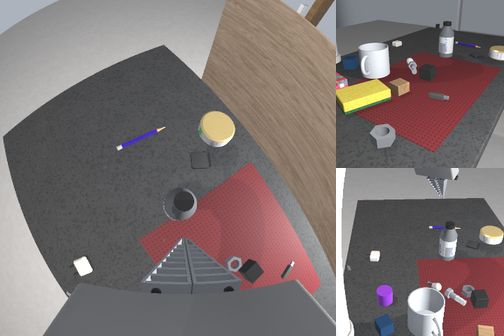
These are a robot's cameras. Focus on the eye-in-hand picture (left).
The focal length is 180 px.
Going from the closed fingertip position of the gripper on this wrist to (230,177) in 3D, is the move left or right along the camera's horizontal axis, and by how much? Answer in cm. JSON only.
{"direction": "right", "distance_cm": 13.1}

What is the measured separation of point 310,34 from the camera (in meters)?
0.306

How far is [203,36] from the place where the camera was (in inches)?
69.49

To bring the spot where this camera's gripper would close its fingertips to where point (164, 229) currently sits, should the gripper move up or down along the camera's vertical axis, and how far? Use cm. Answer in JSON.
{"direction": "down", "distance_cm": 6.5}

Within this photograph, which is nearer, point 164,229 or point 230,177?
point 164,229

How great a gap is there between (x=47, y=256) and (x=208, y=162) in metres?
0.436

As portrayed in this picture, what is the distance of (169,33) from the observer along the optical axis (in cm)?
173.8

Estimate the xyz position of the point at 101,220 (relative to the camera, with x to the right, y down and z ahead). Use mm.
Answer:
(-144, 111, 368)

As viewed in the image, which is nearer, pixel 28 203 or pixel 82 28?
pixel 28 203

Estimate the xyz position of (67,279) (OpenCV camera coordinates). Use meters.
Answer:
(-0.230, 0.251, 0.321)

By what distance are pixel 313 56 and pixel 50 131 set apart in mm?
769

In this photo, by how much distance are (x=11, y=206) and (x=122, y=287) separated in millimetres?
1424

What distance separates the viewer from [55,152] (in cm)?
40.3

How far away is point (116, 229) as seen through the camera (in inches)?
14.34

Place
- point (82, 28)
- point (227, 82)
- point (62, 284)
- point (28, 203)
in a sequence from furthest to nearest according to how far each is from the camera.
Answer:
point (82, 28) > point (227, 82) > point (28, 203) > point (62, 284)

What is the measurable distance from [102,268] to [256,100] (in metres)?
0.783

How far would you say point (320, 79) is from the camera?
0.370 meters

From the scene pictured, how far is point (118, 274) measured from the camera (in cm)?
33.7

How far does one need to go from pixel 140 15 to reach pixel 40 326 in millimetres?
3493

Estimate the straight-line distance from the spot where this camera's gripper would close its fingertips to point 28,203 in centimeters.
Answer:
41.7

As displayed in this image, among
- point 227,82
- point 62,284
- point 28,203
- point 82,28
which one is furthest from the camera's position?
point 82,28

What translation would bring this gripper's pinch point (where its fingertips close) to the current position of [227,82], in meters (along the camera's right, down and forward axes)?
(0.257, -0.454, 0.599)

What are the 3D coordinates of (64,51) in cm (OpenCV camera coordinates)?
(-120.2, -132.4, 159.8)

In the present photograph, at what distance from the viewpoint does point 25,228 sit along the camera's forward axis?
108.0cm

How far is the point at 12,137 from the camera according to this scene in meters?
0.407

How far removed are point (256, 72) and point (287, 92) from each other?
145mm
